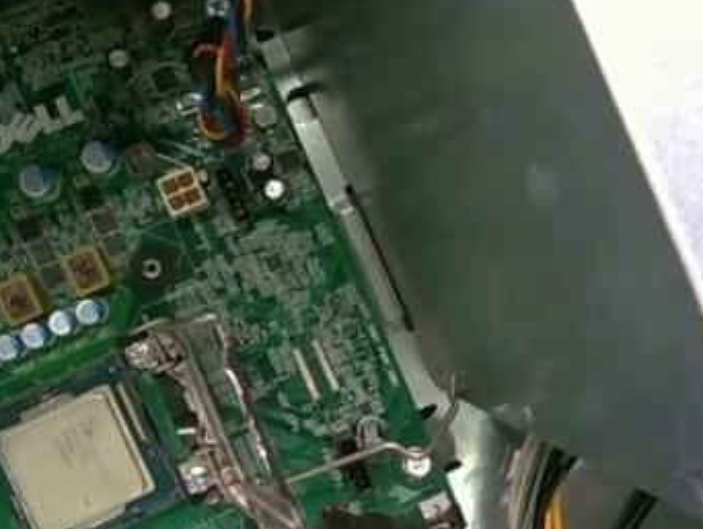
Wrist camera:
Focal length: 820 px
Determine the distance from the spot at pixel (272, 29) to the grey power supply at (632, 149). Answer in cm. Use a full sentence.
The vector from the spot at pixel (272, 29) to the grey power supply at (632, 149) has a length of 16.4 cm.
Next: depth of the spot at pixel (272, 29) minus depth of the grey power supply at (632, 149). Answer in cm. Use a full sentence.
Seen from the camera, the spot at pixel (272, 29) lies further off than the grey power supply at (632, 149) by about 14.6 cm.
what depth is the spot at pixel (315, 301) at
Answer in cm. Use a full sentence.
The distance between the lens and the spot at pixel (315, 301) is 21.8 cm.
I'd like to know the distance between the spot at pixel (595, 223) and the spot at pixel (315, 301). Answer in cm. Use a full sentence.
The distance separating the spot at pixel (595, 223) and the spot at pixel (315, 301) is roughly 12.8 cm.
